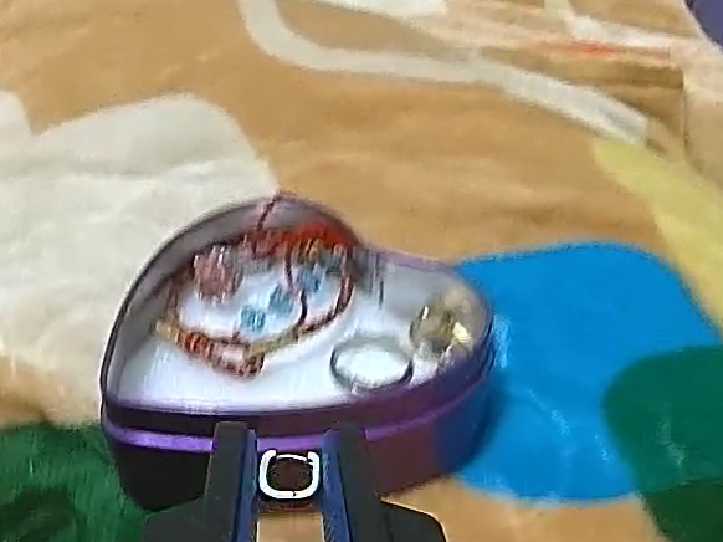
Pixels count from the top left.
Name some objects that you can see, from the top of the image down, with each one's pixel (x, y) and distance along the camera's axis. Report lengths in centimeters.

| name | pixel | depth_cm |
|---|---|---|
| red beaded bracelet | [216, 270] | 22.9 |
| heart-shaped box | [271, 317] | 21.7 |

